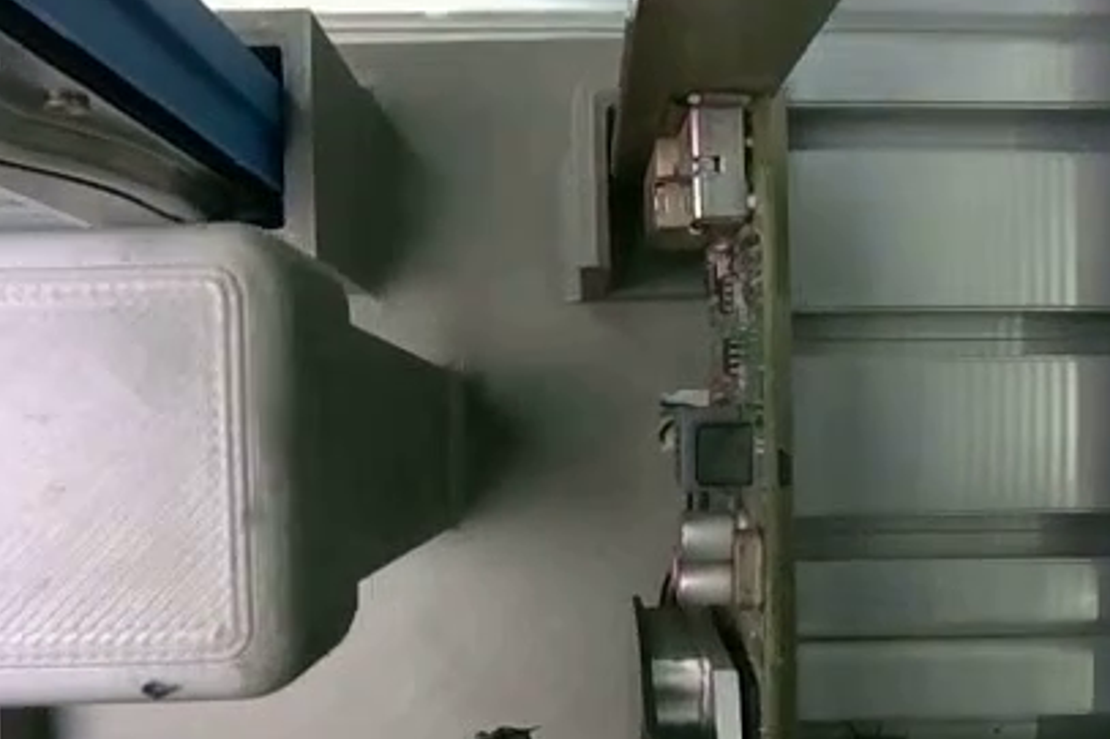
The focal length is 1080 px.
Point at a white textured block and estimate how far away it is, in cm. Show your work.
Position in the image: (107, 451)
Edges: (132, 232), (146, 696)
Span in the image = √((146 − 132)² + (696 − 232)²) = 464 px
Real span ≈ 2.7 cm
Depth = focal length × real span ÷ span in the image = 1080 × 2.7 ÷ 464 = 6.3 cm
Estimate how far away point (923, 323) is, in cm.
20.9
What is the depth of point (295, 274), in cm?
6.7
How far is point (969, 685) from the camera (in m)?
0.211
